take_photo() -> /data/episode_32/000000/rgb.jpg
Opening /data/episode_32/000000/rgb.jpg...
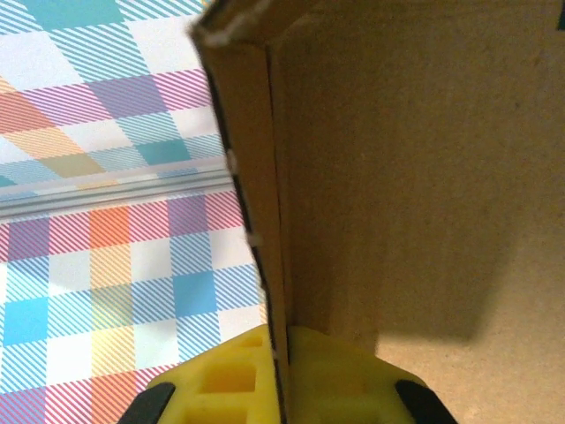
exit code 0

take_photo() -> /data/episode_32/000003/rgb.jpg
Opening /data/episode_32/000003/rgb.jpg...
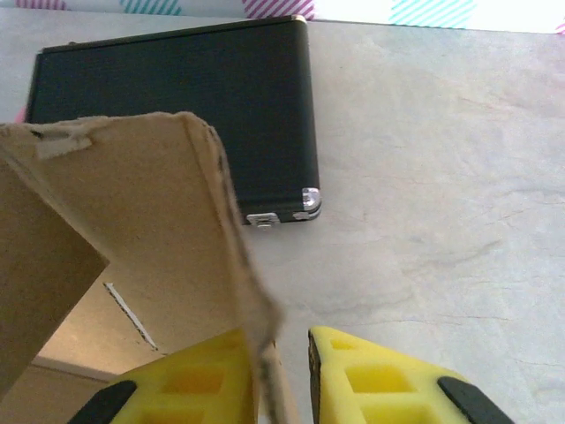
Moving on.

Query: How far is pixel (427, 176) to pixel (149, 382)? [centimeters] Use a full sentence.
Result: As the crow flies, pixel (427, 176) to pixel (149, 382) is 34.1 cm.
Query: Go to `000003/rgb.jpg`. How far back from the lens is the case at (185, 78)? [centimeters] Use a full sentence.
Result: Seen from the camera, the case at (185, 78) lies at a depth of 33.9 cm.
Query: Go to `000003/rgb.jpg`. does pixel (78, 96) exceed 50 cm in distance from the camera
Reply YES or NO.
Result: NO
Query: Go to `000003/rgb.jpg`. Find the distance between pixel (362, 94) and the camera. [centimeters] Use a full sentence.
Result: Measured from the camera, pixel (362, 94) is 38.3 cm away.
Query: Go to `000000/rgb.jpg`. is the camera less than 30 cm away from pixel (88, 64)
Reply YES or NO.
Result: NO
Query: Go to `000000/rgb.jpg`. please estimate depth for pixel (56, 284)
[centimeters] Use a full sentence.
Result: Pixel (56, 284) sits 73.2 cm from the camera.
